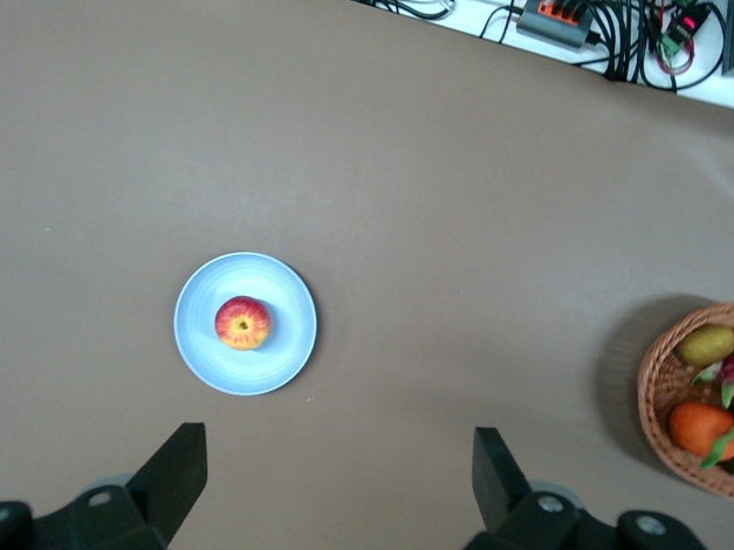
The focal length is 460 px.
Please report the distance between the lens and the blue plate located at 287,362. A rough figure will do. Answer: 635 mm
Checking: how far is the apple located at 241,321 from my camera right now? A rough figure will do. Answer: 579 mm
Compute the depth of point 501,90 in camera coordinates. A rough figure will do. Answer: 638 mm
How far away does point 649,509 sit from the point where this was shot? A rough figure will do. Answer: 635 mm
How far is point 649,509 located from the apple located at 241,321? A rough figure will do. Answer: 629 mm
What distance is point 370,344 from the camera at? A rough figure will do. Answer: 647 mm
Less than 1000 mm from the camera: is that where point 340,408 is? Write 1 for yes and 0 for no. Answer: 1
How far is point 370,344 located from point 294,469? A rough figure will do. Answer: 215 mm
